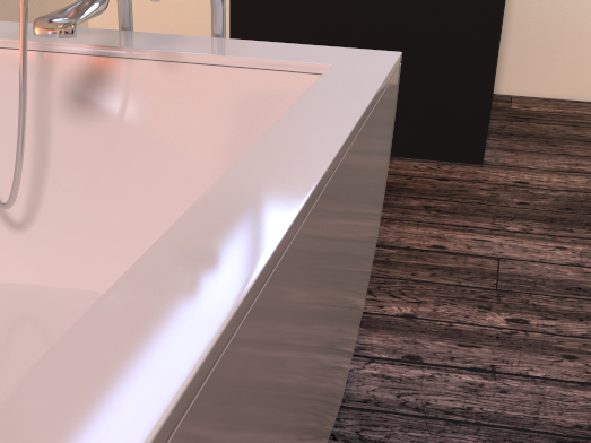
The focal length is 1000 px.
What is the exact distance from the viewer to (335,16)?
3.26 meters

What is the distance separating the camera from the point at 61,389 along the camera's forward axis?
57 cm

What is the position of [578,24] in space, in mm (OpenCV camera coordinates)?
(1173, -816, 4177)

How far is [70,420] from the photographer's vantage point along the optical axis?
0.54 meters

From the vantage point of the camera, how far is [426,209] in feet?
9.49

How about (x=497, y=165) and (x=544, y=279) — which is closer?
(x=544, y=279)

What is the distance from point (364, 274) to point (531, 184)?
1.76m

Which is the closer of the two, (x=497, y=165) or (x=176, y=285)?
(x=176, y=285)

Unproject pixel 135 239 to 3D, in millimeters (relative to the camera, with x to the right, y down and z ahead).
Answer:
(-249, 28, 1574)

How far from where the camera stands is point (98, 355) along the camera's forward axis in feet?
2.01

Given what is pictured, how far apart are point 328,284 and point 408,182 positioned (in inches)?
80.9

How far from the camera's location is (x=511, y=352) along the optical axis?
6.77 feet

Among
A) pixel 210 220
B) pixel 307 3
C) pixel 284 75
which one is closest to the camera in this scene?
pixel 210 220

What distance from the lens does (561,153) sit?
3.51m

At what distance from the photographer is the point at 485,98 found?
3.25m

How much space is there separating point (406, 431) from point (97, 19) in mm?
3300

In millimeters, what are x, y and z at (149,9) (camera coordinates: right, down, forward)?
(-642, -932, 4545)

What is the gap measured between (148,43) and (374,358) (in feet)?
2.65

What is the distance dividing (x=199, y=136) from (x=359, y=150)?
1.26 ft

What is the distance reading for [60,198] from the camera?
1.59 m

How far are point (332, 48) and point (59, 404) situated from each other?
3.67ft

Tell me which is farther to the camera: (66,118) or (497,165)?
(497,165)

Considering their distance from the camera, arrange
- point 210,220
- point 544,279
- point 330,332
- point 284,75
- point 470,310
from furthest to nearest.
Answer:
point 544,279 > point 470,310 > point 284,75 > point 330,332 > point 210,220
